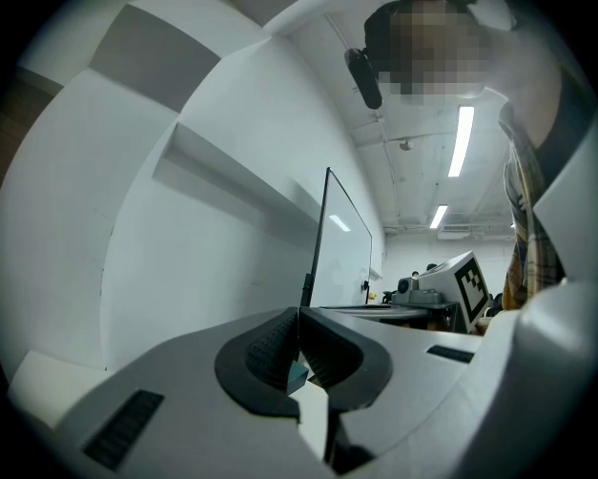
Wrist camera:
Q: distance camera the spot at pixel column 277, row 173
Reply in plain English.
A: I'd estimate 63.5 cm.
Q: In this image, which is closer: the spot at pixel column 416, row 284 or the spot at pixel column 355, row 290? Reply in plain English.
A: The nearer one is the spot at pixel column 416, row 284.
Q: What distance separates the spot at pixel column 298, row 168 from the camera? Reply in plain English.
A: Close to 76.6 cm.
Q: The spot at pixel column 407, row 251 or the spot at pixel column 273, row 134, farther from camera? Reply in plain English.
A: The spot at pixel column 407, row 251 lies farther out.
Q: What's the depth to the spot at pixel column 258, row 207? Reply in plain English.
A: The depth is 73.0 cm.
